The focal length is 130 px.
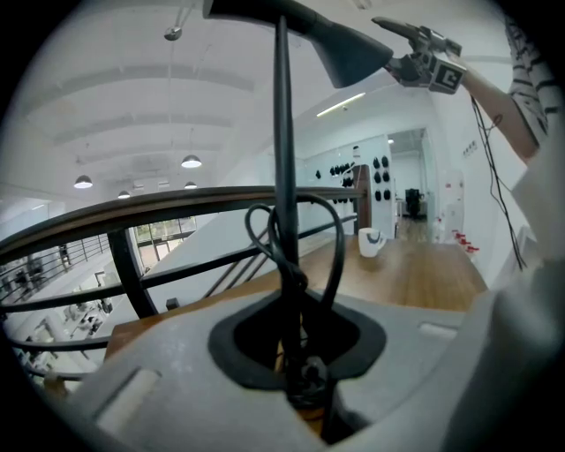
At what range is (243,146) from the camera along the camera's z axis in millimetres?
3477

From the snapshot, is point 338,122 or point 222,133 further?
point 222,133

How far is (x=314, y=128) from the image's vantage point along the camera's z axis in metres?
3.83

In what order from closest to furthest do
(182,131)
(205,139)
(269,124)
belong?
(269,124)
(182,131)
(205,139)

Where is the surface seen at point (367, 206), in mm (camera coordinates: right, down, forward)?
(919, -216, 1415)

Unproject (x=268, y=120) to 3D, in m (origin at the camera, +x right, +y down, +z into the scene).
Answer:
(-0.430, -2.258, 2.442)

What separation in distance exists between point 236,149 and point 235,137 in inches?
17.36

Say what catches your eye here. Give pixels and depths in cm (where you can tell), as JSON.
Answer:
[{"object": "looped cord", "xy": [331, 239]}, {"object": "white mug", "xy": [371, 241], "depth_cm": 48.3}]

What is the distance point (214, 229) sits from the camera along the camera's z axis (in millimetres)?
1982

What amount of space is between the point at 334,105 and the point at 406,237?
3.20m

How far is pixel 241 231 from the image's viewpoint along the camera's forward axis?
2231 millimetres

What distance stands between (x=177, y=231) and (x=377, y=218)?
9358mm

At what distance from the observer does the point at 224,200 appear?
390 millimetres

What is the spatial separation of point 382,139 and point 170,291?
5.25 metres

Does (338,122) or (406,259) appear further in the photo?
(338,122)

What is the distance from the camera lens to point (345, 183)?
12.079ft

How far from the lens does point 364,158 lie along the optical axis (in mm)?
3076

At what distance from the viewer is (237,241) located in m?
2.12
